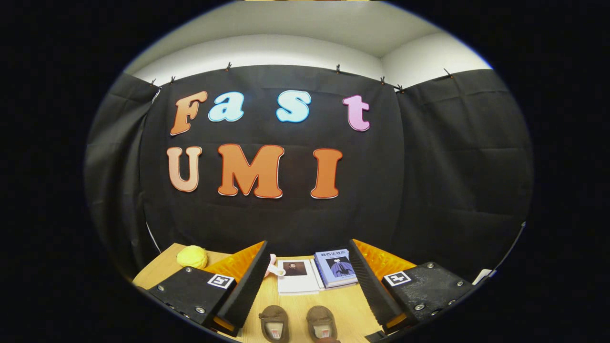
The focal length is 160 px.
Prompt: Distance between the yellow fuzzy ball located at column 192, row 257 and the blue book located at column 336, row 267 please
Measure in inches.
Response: About 25.4 inches.

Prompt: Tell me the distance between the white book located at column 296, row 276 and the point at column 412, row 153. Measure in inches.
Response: About 41.2 inches.

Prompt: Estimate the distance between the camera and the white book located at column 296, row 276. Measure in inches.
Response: About 20.8 inches.

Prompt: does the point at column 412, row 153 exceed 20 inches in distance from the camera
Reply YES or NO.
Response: YES.

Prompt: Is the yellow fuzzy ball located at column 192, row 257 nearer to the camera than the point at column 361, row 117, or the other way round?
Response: The yellow fuzzy ball located at column 192, row 257.

